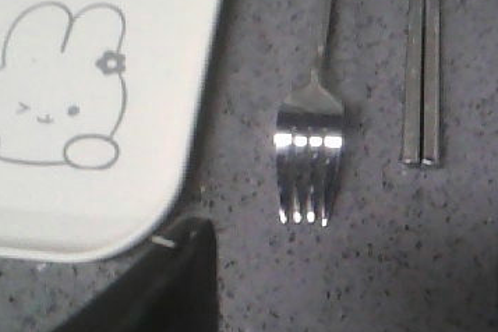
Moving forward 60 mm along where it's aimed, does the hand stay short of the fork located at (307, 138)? yes
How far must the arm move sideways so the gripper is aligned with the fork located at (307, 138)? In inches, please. It comes to 0.8 in left.
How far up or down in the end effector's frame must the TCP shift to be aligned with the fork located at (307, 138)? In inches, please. It's 1.6 in down.
